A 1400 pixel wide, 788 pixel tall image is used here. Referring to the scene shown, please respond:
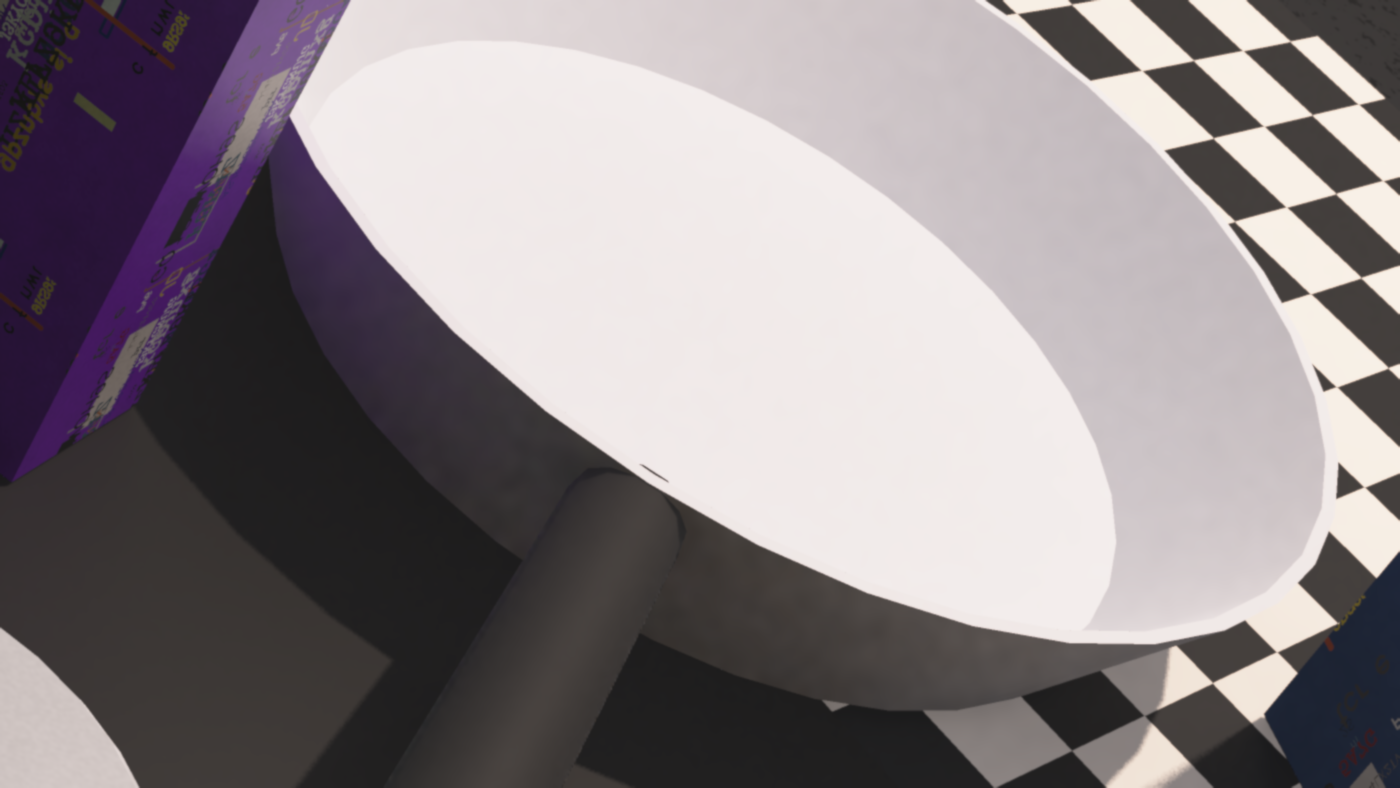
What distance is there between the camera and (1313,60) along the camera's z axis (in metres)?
0.964

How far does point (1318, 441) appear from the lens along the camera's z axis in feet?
2.287

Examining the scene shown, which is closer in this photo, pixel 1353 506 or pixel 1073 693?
pixel 1073 693

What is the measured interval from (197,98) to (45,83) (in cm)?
2.8

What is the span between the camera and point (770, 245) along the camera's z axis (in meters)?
0.731

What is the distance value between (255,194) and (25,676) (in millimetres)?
300

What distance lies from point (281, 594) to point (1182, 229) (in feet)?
0.844

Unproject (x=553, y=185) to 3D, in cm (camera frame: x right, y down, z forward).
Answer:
(-3.0, -4.3, 70.7)

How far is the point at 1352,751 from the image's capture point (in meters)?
0.675

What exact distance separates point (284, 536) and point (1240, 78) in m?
0.420

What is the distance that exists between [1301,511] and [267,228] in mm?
210

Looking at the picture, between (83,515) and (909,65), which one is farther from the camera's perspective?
(909,65)

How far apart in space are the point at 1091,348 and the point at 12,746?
1.387 ft

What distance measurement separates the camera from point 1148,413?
28.84 inches

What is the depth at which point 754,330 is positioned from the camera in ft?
2.306

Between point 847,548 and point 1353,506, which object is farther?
point 1353,506

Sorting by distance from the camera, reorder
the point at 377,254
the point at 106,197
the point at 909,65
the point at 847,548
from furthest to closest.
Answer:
the point at 909,65 > the point at 847,548 > the point at 377,254 > the point at 106,197

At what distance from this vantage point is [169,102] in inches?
20.57

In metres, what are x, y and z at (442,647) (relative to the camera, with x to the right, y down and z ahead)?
(-0.044, 0.043, 0.586)

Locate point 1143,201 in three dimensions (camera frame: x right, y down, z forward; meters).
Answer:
(0.098, -0.042, 0.756)

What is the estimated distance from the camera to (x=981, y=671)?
612 mm

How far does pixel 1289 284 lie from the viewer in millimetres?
852

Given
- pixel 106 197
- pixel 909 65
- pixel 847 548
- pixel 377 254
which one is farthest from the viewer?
pixel 909 65
